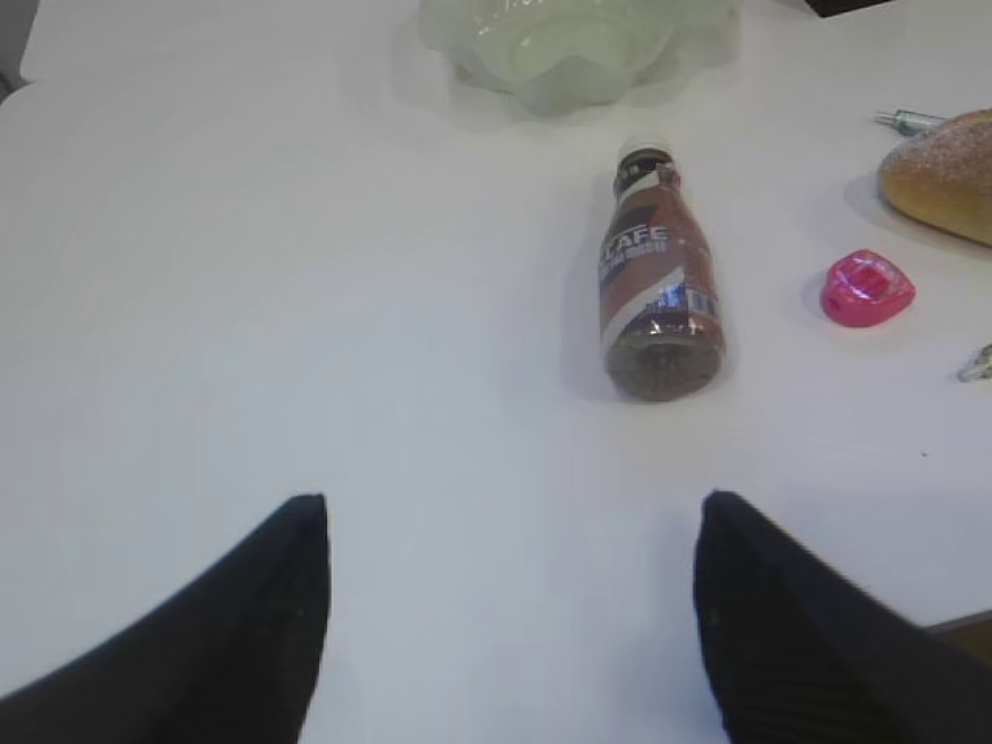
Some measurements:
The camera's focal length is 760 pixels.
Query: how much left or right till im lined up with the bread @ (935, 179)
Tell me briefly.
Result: Something like 22.1cm right.
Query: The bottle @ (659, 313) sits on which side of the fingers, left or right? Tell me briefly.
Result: Right.
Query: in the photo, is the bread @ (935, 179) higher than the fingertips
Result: Yes.
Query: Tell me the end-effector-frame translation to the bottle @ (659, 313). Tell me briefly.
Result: Shift 7.0cm right, 3.8cm down and 22.8cm forward.
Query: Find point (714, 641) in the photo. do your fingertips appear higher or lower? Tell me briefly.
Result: In the photo, the fingertips appear higher than point (714, 641).
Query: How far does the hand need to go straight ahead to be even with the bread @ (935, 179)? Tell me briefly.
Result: About 30.0cm.
